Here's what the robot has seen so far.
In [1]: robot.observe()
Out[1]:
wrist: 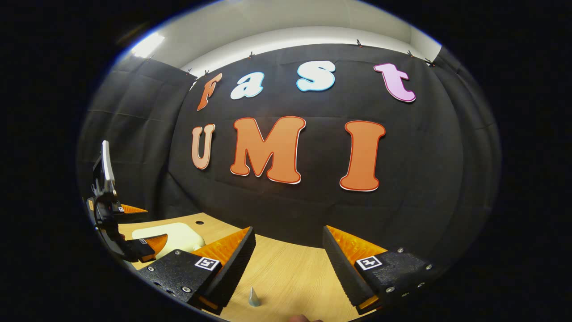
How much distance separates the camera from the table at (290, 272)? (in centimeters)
~39.3 centimetres

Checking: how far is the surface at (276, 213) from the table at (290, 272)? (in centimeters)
~30.6 centimetres

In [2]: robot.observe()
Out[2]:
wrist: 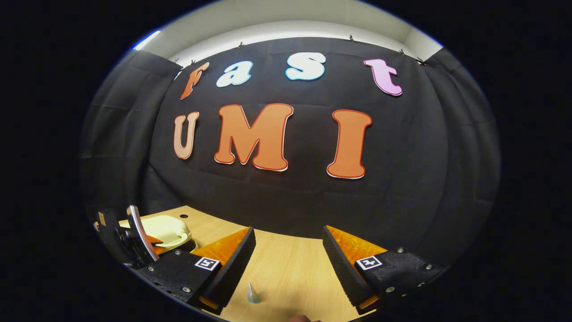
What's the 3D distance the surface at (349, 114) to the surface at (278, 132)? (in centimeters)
~28.5 centimetres

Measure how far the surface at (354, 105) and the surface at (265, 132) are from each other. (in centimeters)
~37.3 centimetres

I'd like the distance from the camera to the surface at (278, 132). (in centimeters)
~53.7 centimetres

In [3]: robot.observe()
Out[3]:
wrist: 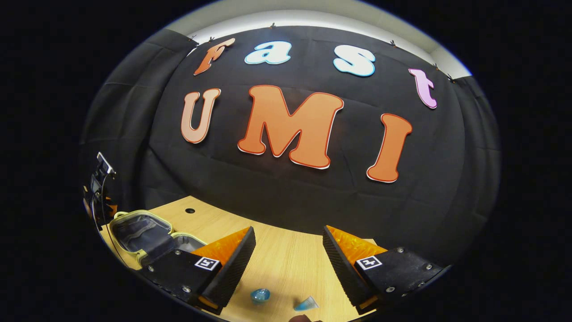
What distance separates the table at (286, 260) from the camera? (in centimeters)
~41.2 centimetres

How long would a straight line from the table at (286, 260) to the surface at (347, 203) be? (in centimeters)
~33.9 centimetres

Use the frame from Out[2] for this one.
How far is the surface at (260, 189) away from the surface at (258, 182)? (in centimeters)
~4.1 centimetres

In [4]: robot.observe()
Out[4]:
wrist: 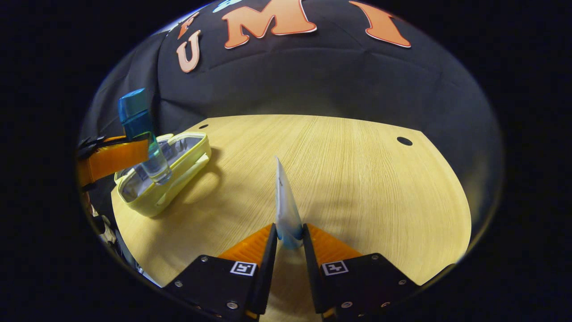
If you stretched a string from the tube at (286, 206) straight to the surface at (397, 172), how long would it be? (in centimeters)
~25.9 centimetres

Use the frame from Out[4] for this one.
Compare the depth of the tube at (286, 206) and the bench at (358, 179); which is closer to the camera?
the tube

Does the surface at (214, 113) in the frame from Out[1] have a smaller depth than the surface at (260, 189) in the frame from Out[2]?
nope

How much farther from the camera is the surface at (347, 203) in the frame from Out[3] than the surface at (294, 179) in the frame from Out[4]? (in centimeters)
24.5 centimetres

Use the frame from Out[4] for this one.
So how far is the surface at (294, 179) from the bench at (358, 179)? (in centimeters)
~11.8 centimetres

